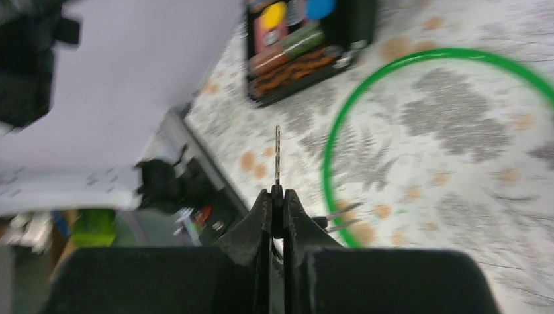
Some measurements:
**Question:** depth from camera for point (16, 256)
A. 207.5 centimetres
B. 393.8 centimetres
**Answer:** A.

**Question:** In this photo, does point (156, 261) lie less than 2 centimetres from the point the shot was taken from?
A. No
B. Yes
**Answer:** A.

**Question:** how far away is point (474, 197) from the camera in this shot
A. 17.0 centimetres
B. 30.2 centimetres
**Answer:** B.

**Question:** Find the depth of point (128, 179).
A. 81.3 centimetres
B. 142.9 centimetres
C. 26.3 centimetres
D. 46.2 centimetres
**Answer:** D.

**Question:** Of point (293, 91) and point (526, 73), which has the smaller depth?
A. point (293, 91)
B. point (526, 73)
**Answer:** B.

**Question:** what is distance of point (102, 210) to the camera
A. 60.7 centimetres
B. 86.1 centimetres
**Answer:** B.

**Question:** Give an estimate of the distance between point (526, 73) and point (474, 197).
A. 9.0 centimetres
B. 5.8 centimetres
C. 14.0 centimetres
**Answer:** C.

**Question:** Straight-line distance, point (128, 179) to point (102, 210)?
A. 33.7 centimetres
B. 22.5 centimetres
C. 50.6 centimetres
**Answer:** C.

